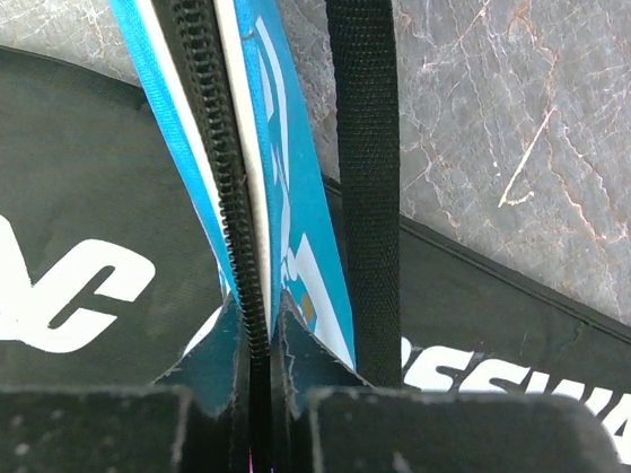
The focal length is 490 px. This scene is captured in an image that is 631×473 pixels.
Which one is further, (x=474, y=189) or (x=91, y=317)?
(x=474, y=189)

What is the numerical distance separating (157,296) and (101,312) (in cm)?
3.0

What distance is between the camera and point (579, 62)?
1.032 feet

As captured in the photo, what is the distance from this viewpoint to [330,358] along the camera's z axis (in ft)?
0.303

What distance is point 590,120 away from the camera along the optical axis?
0.327m

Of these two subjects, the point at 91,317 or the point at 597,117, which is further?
the point at 597,117

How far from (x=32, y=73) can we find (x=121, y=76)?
0.144ft

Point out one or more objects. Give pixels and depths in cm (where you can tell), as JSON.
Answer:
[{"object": "black strap", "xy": [368, 141], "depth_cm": 28.9}, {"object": "blue panels", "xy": [289, 186]}]

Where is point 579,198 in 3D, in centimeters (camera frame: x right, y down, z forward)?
(17.4, -2.5, 34.1)

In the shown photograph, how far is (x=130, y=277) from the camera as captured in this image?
0.248 m

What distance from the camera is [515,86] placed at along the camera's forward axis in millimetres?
308

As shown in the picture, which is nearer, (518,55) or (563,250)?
(518,55)

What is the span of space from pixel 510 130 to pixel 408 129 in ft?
0.223

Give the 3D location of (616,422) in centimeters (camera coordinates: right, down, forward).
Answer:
(20.5, 12.8, 35.1)

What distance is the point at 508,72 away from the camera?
0.999 feet

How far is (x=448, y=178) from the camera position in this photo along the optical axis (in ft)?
1.027

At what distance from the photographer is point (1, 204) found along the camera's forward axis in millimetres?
223

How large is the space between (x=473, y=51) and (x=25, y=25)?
0.803 feet
